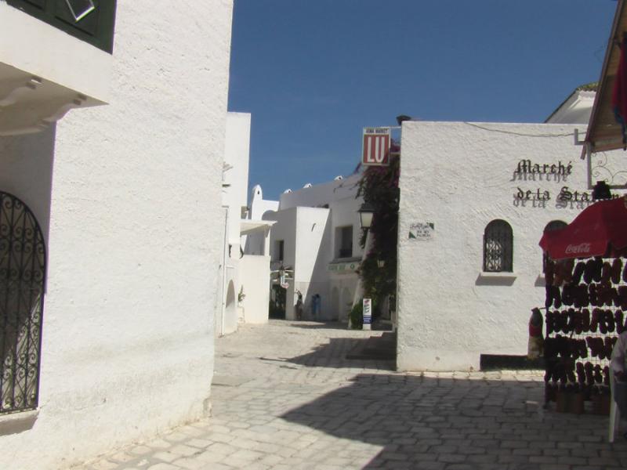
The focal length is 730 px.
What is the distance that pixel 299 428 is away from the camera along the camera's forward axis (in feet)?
27.1

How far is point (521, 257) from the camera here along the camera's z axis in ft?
42.1

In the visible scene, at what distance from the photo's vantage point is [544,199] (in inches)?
505

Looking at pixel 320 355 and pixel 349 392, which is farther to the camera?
pixel 320 355

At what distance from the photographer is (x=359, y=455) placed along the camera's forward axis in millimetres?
7215

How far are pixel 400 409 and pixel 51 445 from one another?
489 centimetres

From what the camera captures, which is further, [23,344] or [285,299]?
[285,299]

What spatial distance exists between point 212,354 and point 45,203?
10.6 feet

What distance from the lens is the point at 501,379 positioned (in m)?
12.1

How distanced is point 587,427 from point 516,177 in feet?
18.7

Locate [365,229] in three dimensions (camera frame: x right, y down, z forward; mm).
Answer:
(1201, -117, 16781)

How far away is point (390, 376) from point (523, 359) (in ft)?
8.50

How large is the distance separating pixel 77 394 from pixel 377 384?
252 inches

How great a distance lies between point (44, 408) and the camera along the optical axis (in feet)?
19.1

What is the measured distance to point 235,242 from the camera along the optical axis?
2592 cm

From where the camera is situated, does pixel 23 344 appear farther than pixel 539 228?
No

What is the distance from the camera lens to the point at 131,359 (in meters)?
7.00

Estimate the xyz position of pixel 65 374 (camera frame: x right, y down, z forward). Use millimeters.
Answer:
(-2065, 1158, 6062)

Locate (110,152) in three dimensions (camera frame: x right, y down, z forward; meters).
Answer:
(-1.85, -0.75, 6.62)

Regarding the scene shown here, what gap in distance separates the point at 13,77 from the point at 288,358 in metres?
11.8

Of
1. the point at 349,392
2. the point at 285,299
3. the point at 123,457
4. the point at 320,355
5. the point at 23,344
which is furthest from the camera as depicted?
the point at 285,299

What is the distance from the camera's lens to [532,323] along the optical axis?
940cm

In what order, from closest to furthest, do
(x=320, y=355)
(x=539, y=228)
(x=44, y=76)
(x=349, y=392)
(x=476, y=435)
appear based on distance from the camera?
(x=44, y=76), (x=476, y=435), (x=349, y=392), (x=539, y=228), (x=320, y=355)
